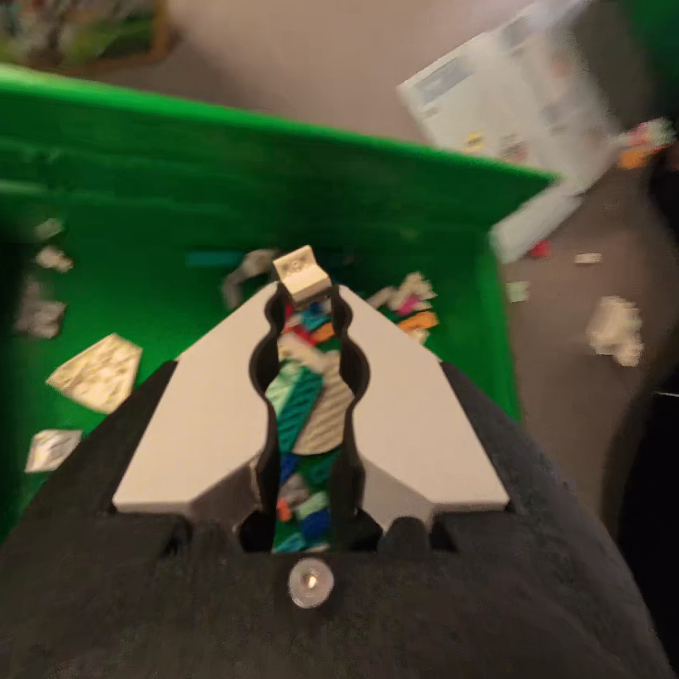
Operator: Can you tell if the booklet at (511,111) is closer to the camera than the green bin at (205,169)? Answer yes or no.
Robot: no
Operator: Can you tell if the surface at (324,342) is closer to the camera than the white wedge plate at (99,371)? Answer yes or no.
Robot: no
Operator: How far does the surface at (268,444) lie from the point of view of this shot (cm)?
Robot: around 7.4 centimetres
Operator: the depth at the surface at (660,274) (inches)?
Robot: around 17.3 inches
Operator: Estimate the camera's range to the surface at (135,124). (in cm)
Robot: around 11.3 centimetres
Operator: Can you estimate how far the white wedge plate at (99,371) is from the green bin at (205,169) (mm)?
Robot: around 110 millimetres
